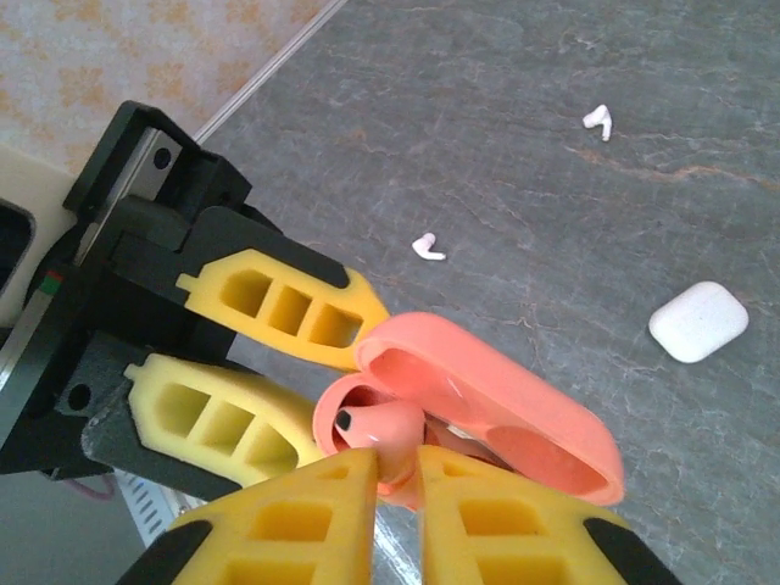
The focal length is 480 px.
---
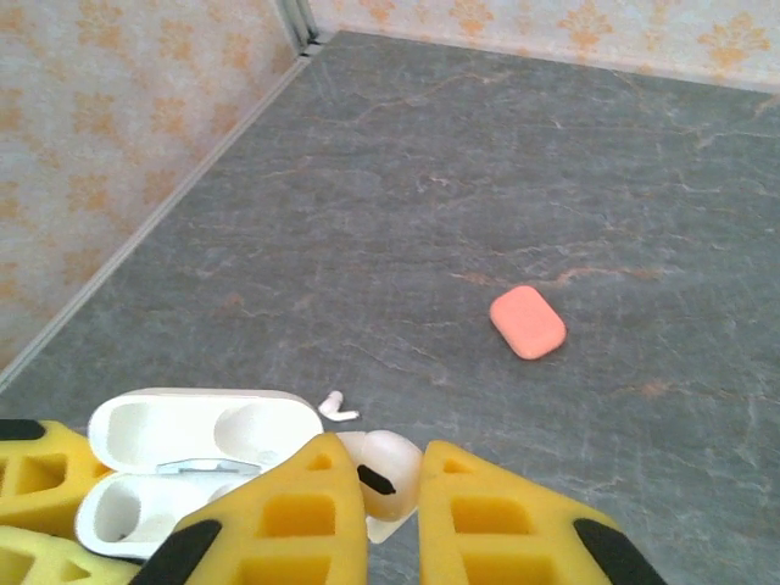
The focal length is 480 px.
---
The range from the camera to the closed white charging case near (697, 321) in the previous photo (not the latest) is 13.3 inches.
